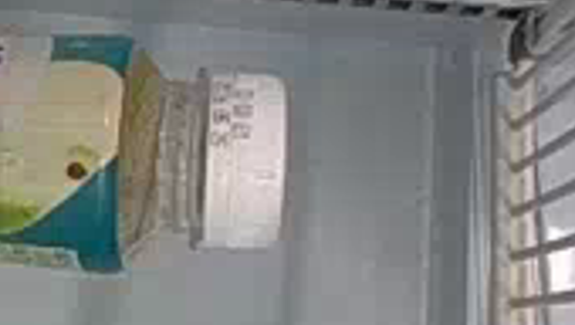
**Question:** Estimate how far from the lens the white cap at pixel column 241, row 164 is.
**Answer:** ~5.5in

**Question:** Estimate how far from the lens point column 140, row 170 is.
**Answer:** ~5.6in

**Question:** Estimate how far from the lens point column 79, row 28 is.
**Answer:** ~12.8in

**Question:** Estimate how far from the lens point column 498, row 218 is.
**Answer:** ~11.5in

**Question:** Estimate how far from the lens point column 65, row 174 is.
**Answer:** ~5.3in

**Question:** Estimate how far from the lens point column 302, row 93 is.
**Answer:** ~12.6in

